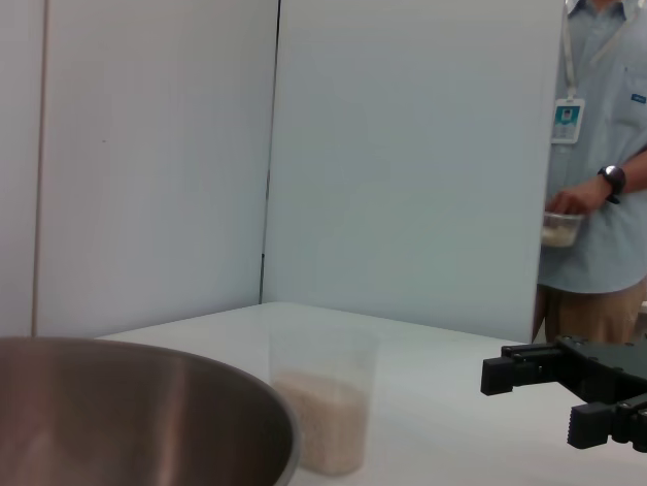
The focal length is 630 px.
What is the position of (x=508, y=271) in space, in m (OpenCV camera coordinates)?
(0.229, 0.036, 0.784)

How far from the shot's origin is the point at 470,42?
0.79 metres

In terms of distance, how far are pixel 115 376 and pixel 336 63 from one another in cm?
64.0

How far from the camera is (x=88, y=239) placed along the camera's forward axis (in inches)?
25.43

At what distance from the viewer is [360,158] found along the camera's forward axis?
85.6 cm

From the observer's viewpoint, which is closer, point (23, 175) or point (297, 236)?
point (23, 175)

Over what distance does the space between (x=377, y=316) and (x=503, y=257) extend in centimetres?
18.7

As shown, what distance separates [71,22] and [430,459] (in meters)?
0.50

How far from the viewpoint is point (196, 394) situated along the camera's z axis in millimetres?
319

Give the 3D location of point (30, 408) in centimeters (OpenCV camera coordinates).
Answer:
(-13.1, 7.4, 28.2)

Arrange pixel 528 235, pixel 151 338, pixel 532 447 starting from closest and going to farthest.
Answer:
pixel 532 447, pixel 151 338, pixel 528 235

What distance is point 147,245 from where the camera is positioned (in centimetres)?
72.0

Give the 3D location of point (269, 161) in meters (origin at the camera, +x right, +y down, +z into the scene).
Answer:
(-0.079, -0.119, 0.912)

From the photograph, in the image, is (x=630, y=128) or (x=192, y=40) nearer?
(x=192, y=40)

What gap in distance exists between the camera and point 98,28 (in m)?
0.63

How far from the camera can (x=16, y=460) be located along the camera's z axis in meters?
0.27

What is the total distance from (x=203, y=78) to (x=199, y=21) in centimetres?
6.6

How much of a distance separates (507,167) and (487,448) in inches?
16.92

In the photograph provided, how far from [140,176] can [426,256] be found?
0.37 metres

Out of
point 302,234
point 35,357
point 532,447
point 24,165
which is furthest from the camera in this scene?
point 302,234

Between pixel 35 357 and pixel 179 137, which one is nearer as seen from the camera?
pixel 35 357

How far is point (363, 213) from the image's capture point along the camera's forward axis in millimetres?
859

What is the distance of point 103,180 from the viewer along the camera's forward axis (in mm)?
654
